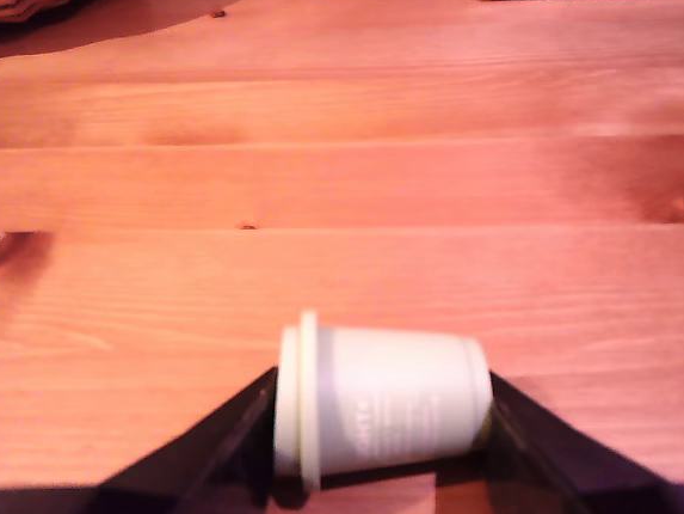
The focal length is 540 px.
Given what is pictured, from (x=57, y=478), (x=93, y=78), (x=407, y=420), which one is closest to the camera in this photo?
(x=407, y=420)

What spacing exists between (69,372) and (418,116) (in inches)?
6.10

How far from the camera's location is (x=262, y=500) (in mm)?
113

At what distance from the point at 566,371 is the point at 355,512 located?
0.209 feet

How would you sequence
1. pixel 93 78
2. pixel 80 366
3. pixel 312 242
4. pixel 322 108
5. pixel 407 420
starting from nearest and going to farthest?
pixel 407 420 → pixel 80 366 → pixel 312 242 → pixel 322 108 → pixel 93 78

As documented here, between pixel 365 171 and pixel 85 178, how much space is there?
0.349ft

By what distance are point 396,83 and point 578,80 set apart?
0.076 meters

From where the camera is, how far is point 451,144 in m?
0.207

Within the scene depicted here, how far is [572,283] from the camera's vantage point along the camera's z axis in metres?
0.157

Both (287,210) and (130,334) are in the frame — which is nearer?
(130,334)

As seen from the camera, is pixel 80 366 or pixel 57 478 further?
pixel 80 366

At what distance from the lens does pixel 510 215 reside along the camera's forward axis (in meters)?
0.178

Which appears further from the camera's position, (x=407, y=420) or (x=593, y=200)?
(x=593, y=200)

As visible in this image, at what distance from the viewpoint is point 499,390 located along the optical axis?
11.2 centimetres

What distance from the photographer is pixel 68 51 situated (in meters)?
0.280

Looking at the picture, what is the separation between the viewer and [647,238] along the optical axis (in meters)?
0.167

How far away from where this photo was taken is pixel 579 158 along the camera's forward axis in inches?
7.69

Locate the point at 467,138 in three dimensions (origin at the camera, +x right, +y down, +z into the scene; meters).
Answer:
(0.048, -0.046, 0.208)

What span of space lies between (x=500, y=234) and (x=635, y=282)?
0.040 metres

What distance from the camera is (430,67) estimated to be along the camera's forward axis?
246 mm

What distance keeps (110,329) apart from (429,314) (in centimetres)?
9.2

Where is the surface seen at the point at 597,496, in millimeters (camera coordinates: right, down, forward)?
(33, 31, 71)

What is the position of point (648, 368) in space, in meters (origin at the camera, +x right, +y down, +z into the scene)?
(0.078, 0.028, 0.137)
